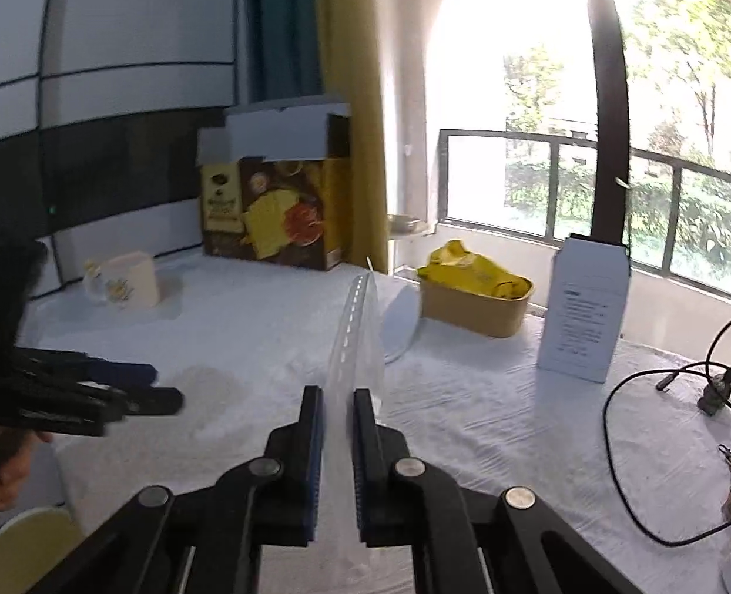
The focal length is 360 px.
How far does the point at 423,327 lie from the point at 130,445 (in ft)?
1.254

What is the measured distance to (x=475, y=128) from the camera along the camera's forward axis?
2102 mm

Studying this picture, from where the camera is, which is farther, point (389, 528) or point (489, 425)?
point (489, 425)

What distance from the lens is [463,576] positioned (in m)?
0.045

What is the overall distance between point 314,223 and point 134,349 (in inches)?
15.51

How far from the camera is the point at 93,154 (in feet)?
1.970

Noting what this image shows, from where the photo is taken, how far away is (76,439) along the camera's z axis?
24.2cm

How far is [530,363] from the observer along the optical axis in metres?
0.396

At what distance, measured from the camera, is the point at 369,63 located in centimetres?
58.2

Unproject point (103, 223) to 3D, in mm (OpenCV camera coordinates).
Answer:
(-612, -177, 671)

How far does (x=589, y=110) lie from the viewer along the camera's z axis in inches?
62.94

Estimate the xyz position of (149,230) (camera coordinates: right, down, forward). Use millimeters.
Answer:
(-533, -169, 770)

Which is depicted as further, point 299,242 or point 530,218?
point 530,218

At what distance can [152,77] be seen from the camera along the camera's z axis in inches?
25.45

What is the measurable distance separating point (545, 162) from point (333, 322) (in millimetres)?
1987

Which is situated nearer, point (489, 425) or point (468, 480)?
point (468, 480)

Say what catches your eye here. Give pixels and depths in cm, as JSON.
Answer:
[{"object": "bench", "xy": [476, 425], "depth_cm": 30.2}]

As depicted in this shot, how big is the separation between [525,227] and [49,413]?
7.776ft
